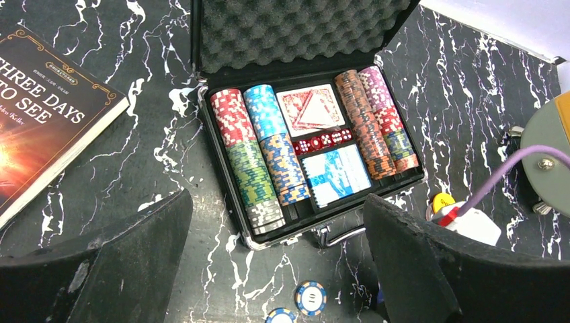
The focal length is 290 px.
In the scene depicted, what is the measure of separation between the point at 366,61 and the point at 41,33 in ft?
1.410

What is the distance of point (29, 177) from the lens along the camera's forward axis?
0.284 metres

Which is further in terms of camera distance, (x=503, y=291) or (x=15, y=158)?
(x=15, y=158)

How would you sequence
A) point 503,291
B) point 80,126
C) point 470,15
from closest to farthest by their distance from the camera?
point 503,291
point 80,126
point 470,15

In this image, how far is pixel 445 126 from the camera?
0.531 meters

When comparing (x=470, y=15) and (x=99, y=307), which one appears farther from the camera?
(x=470, y=15)

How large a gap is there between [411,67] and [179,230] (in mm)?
544

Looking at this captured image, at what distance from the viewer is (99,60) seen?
0.351 metres

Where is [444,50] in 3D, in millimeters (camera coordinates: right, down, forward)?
(336, -231, 586)

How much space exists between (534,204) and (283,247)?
52.0 cm

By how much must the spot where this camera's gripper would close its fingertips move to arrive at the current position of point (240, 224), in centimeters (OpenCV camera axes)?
(-4.2, 5.1, 18.2)

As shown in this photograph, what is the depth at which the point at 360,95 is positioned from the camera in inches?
16.42

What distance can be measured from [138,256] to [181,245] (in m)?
0.043

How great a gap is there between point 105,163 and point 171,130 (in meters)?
0.082

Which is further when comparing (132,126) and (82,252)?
(132,126)

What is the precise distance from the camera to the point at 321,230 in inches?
14.22

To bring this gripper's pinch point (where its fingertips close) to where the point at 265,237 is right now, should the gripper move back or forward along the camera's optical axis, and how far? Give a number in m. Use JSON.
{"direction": "forward", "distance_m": 0.179}

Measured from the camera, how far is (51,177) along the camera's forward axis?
29.6cm

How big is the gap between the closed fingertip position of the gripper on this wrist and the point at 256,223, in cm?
18.6

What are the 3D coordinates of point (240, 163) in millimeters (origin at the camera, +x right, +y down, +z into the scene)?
(-45, -1, 335)

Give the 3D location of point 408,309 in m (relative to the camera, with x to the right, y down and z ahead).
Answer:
(0.043, 0.049, 0.097)

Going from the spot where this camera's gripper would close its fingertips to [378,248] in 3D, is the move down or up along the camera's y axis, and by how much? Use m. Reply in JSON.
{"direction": "down", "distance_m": 0.019}

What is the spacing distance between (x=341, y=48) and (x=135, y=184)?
32.9 centimetres

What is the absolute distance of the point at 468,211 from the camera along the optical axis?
280mm

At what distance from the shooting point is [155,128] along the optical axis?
35.4 cm

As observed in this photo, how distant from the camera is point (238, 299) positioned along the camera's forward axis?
33.9 centimetres

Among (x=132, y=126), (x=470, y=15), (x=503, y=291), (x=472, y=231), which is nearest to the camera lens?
(x=503, y=291)
